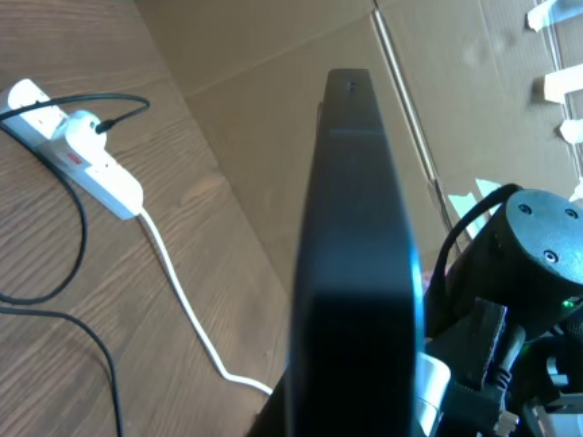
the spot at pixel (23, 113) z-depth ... 48.7 cm.
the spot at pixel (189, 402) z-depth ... 60.5 cm.
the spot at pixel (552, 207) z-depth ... 20.9 cm.
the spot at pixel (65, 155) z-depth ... 51.0 cm.
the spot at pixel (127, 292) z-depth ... 57.5 cm.
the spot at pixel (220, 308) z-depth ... 77.9 cm.
